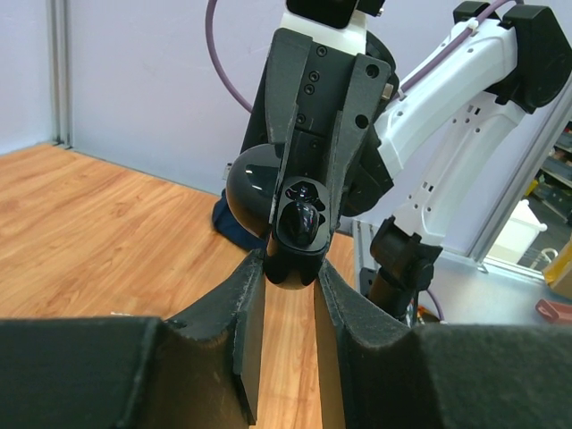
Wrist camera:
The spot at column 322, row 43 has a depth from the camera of 21.1 cm.
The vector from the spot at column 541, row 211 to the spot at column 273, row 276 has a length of 405.2 cm.
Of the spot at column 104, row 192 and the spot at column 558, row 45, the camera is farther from the spot at column 104, row 192.
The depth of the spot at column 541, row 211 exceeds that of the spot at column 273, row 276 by 323.7 cm.
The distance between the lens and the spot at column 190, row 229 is 61.7 cm.
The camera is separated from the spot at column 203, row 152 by 81.5 cm.
